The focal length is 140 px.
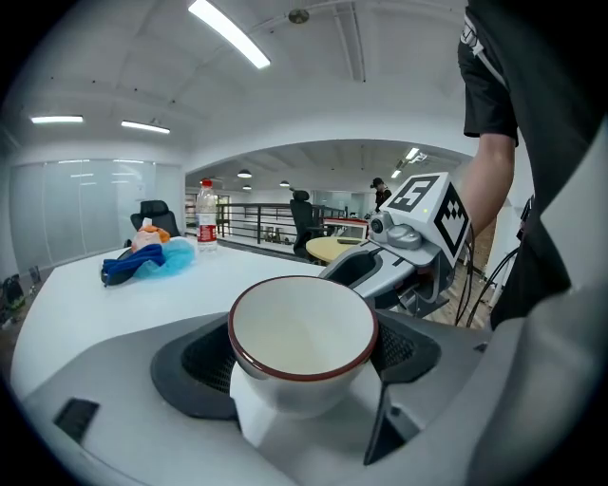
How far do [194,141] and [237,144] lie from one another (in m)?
2.239

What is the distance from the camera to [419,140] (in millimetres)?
1627

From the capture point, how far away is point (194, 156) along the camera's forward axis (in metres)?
3.496

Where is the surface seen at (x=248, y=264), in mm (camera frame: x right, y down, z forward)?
(-152, 59, 362)

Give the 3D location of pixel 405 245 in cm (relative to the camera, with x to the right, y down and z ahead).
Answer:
(9.7, 0.3, 12.4)

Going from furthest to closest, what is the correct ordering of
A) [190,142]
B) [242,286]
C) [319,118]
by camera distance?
[190,142] > [319,118] > [242,286]

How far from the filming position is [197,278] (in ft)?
0.848

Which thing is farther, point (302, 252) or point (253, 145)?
point (253, 145)

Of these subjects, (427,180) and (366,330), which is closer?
(366,330)

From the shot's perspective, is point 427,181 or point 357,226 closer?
point 427,181

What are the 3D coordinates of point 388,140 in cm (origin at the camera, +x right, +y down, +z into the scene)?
(132.2, -163.2, 184.0)

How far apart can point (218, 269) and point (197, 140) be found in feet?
18.058

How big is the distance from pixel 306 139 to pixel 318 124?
1.133 ft

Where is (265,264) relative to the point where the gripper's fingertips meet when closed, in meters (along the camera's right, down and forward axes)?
(-0.116, 0.007, 0.264)

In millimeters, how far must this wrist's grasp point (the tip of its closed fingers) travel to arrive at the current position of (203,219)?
434

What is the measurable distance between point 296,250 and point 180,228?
4.701 metres

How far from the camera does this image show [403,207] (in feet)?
0.425

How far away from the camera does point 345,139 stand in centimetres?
206.6

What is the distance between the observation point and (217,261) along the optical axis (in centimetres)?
35.8

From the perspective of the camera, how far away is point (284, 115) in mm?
2313

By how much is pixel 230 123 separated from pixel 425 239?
451.2 centimetres

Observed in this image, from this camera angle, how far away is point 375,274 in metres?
0.125

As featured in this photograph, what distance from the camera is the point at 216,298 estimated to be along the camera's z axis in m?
0.211

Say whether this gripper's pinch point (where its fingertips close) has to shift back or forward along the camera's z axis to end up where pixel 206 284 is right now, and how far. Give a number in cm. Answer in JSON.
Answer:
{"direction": "forward", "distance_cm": 13.6}

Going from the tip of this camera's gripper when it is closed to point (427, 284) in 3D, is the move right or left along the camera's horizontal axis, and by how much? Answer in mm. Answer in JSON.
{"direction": "right", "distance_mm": 125}

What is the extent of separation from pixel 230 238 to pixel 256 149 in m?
2.300

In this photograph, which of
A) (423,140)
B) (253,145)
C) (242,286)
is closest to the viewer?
(242,286)
